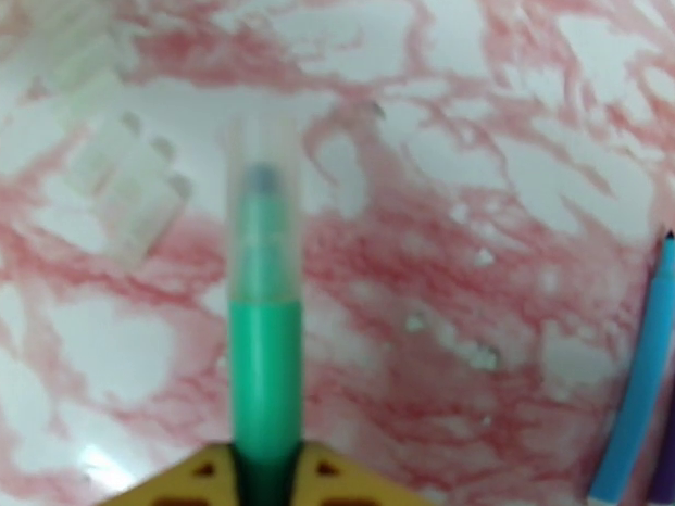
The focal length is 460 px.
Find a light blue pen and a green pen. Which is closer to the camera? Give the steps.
Light blue pen: pixel (642, 369), depth ≈ 12.4 cm
Green pen: pixel (264, 277), depth ≈ 8.3 cm
Depths: 8.3 < 12.4
Closer to the camera: green pen
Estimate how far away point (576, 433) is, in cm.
13.1
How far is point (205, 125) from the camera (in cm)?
18.7
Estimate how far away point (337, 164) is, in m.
0.173
